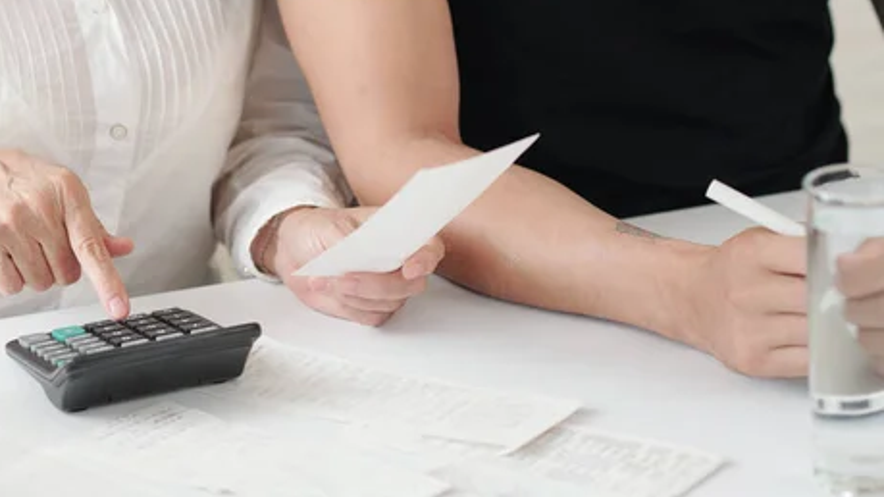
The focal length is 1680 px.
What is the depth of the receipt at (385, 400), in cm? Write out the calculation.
Edges: (245, 367), (548, 431)
Real span ~ 22.2 cm
Span in pixels = sqrt((548 - 245)**2 + (431 - 367)**2) = 310 px
Distance = focal length * real span / span in pixels = 1680 * 22.2 / 310 = 120.3 cm
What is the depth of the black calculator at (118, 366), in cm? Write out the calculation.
Edges: (31, 376), (261, 329)
Real span ~ 17.1 cm
Span in pixels = sqrt((261 - 31)**2 + (376 - 329)**2) = 235 px
Distance = focal length * real span / span in pixels = 1680 * 17.1 / 235 = 122.2 cm
